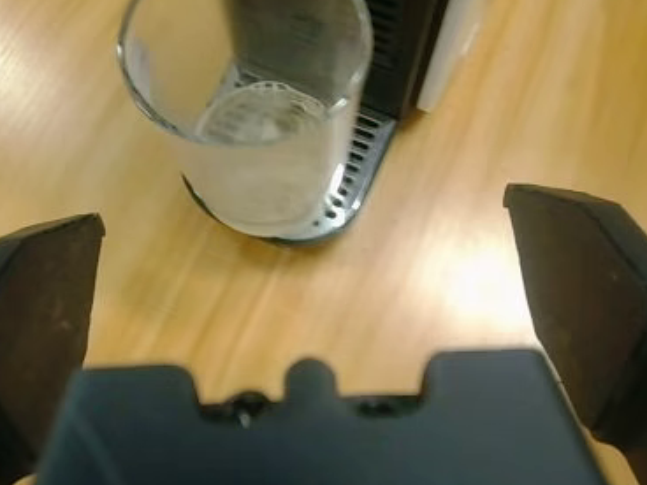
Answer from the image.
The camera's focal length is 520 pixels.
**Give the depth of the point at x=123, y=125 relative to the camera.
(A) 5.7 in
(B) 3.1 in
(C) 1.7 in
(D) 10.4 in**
(D)

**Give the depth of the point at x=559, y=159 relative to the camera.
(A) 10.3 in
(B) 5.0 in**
(A)

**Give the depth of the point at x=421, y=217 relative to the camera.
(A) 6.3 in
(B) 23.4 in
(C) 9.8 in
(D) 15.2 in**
(C)

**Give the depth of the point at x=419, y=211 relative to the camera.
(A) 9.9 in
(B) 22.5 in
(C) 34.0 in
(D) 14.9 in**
(A)

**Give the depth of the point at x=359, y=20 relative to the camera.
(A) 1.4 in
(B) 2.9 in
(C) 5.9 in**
(C)

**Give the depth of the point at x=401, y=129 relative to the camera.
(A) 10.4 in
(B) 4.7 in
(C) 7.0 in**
(A)

